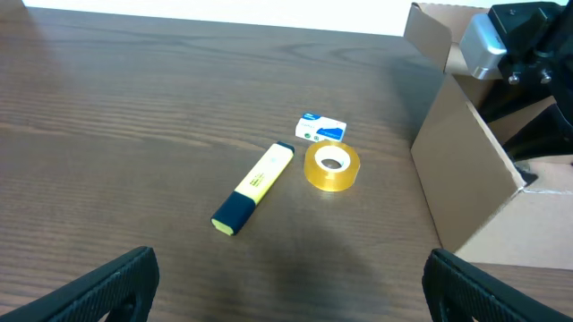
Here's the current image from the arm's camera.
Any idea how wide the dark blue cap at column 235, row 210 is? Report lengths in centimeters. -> 2.4 cm.
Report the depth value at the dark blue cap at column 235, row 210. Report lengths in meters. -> 0.248 m.
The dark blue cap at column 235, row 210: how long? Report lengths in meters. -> 0.036 m.
